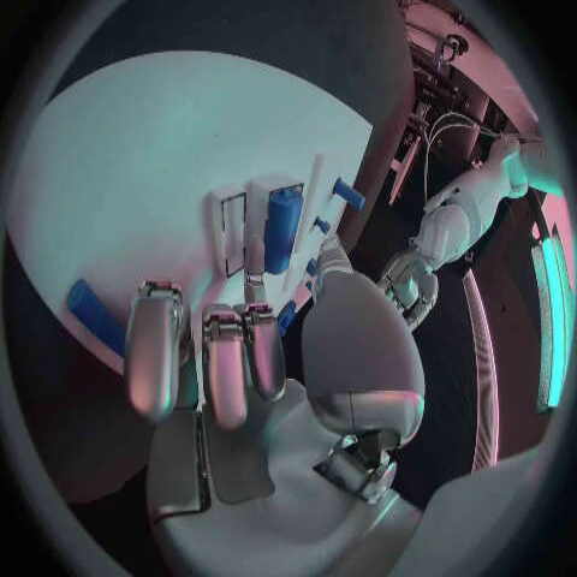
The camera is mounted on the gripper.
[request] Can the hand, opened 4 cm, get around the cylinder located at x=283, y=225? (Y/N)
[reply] Y.
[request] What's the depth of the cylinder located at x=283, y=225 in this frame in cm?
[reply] 11.3 cm.
